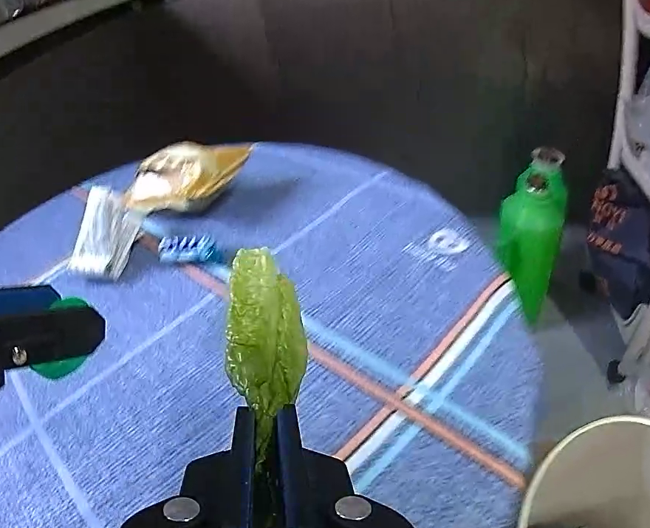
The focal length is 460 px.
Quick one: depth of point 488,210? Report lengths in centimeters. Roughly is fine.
It's about 121 cm away.

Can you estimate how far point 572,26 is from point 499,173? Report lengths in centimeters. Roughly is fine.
Around 45 cm.

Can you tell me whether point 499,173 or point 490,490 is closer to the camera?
That would be point 490,490.

